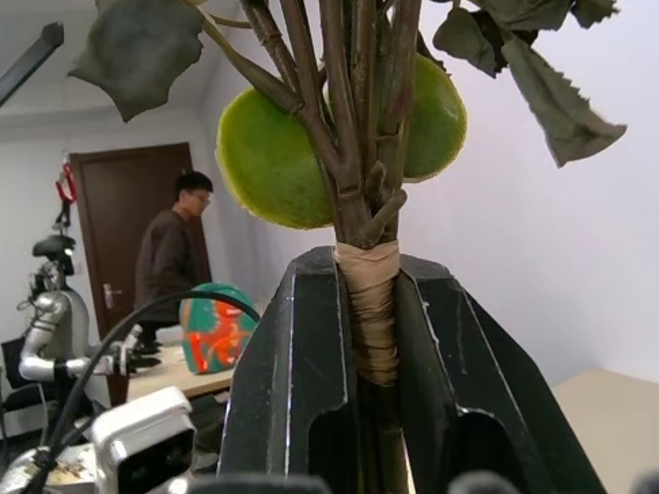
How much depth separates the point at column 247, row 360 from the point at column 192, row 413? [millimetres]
213
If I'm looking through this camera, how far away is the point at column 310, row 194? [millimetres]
90
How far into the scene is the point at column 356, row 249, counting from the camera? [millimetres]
88
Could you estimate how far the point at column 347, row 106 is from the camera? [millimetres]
84
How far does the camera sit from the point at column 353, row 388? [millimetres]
62
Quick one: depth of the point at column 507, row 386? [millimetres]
65
